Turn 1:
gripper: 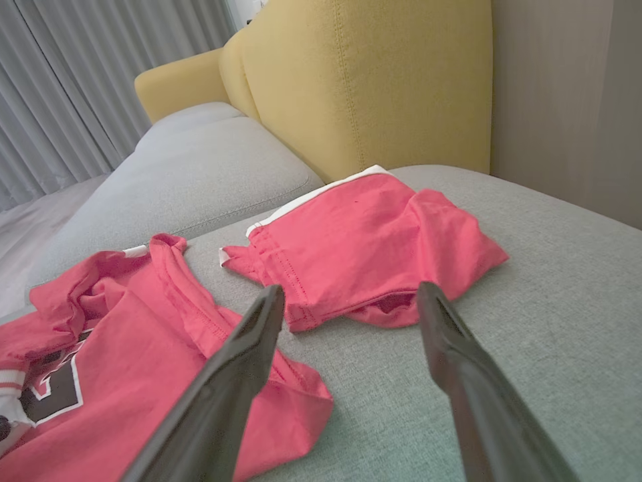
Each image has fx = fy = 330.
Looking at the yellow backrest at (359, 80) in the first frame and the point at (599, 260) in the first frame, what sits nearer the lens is the point at (599, 260) in the first frame.
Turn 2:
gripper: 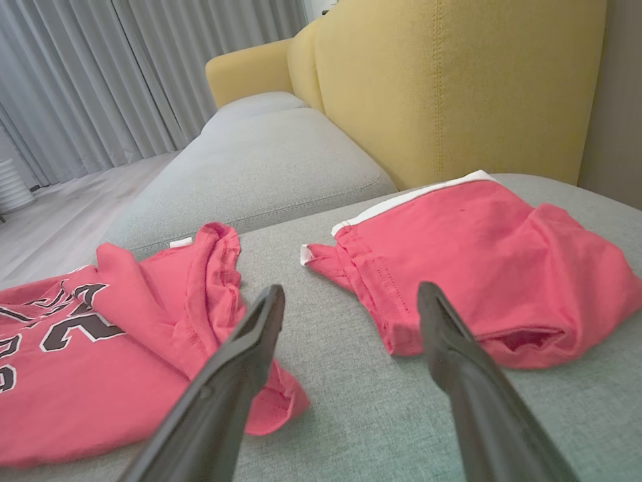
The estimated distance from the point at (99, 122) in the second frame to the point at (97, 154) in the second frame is 31.0 cm.
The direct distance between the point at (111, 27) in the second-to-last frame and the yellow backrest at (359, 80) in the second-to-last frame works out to 335.4 cm.
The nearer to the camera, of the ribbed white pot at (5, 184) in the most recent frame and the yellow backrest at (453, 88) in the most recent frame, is the yellow backrest.
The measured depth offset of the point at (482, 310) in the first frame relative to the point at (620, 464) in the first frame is 8.2 cm.
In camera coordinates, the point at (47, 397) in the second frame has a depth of 20.9 cm.
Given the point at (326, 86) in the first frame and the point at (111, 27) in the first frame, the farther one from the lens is the point at (111, 27) in the first frame.
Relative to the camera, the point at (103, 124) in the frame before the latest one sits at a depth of 315.6 cm.
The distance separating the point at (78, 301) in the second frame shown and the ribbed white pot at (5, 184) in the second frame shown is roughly 322.1 cm.
